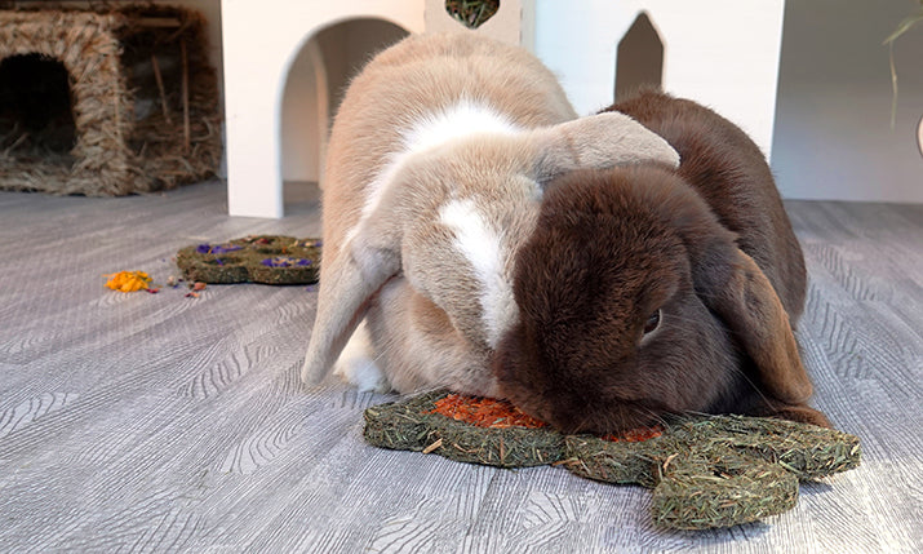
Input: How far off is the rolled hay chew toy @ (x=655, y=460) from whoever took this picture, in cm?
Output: Maybe 64.2 cm.
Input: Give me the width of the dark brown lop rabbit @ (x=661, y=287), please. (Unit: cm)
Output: 16.9 cm
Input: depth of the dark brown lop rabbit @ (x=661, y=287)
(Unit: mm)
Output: Depth: 627 mm.
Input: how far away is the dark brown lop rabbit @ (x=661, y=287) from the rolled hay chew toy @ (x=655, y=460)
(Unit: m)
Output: Straight line: 0.087 m.
